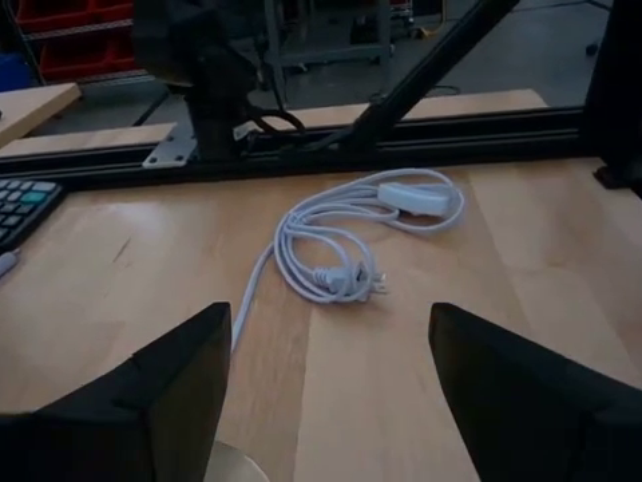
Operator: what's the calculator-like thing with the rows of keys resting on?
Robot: the wooden tabletop
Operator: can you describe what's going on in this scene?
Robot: two dark gripper fingers reach in over a light wooden table with a white power cord lying on it. a dark keypad device is at the left edge, and a black metal frame runs along the back. behind that there's a workshop-like floor with red bins on a shelf.
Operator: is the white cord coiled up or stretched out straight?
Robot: loosely coiled
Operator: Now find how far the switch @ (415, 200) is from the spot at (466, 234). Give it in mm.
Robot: about 46 millimetres
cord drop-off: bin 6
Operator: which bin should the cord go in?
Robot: bin 6
